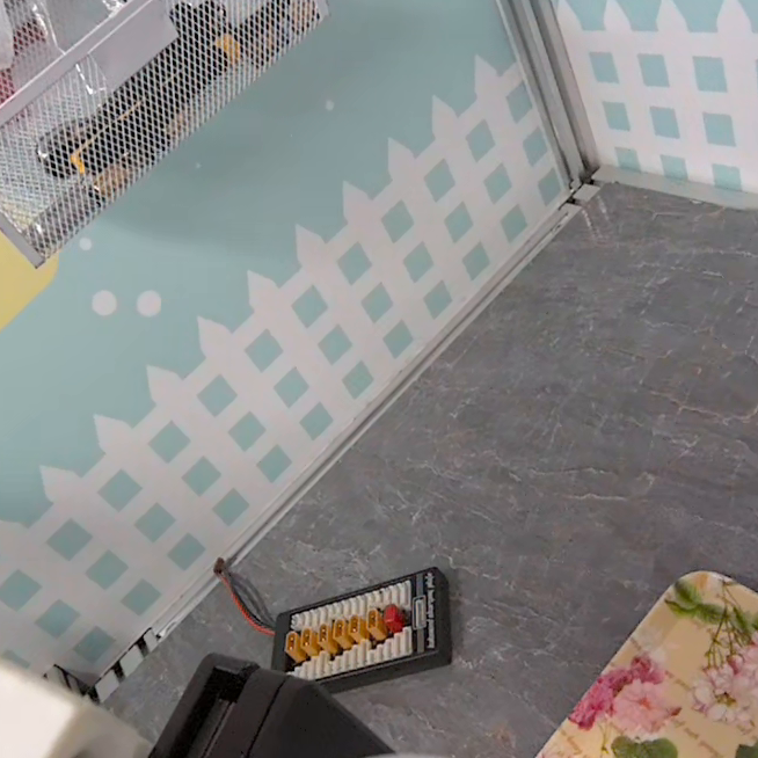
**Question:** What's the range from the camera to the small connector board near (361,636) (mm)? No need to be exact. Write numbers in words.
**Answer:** Five hundred seventy-three millimetres.

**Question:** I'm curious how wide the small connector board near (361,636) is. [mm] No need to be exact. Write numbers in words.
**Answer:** Sixty-seven millimetres.

